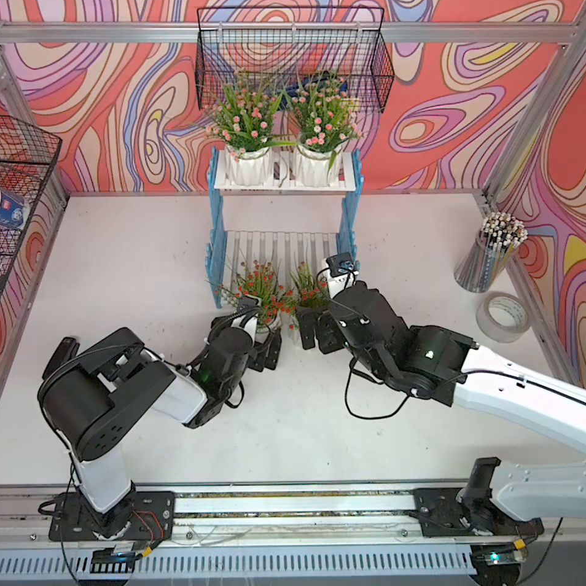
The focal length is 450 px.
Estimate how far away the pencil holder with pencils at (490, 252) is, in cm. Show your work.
Edges: (467, 286), (513, 217)
Physical size ≈ 18.6 cm
Apparent size = √((513 - 467)² + (286 - 217)²) = 83 px
Distance = focal length × physical size / apparent size = 450 × 18.6 / 83 = 100.8 cm
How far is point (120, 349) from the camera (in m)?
0.528
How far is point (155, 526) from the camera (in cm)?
73.0
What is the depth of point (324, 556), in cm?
71.5
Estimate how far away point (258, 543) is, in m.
0.725
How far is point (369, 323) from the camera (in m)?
0.533
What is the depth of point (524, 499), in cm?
58.7
